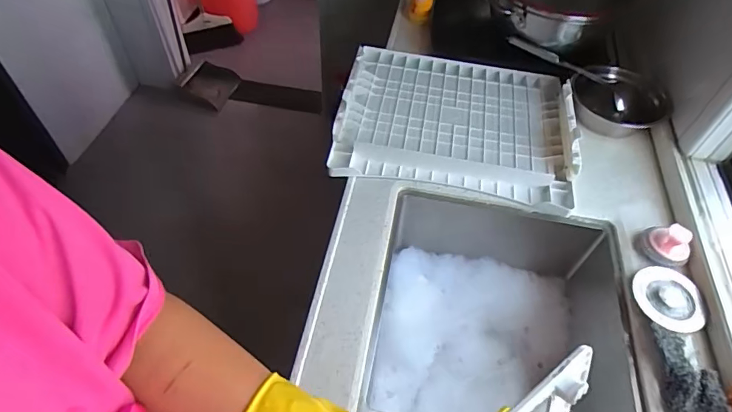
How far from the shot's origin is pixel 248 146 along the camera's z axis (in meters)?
2.171

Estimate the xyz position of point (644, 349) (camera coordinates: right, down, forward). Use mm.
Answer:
(394, 202, 642)

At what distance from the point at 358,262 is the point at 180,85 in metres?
1.586

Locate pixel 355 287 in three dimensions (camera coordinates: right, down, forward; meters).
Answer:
(-0.016, 0.123, 0.690)

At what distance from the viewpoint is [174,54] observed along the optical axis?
1.902m

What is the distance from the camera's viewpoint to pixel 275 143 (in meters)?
2.139

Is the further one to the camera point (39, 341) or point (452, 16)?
point (452, 16)

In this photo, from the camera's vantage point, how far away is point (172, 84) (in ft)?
6.445

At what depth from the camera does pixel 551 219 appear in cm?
79.3

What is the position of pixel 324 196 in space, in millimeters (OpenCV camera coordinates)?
(-218, -50, 2378)

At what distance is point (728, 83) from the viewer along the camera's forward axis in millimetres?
721

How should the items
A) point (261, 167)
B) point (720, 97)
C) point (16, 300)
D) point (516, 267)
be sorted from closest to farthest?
point (16, 300) → point (720, 97) → point (516, 267) → point (261, 167)

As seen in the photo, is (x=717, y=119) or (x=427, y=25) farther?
(x=427, y=25)

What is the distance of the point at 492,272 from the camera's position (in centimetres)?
90.4

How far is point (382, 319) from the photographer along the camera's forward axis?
0.834 m

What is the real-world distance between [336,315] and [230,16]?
6.356 feet

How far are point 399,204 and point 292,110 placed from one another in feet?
4.258

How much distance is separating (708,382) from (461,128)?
54.0 cm

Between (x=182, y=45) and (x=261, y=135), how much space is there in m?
0.508

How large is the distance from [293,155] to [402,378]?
61.05 inches

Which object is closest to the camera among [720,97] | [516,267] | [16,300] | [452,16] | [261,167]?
[16,300]

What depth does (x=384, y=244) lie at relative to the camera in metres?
0.728

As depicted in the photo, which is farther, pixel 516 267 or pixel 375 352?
pixel 516 267
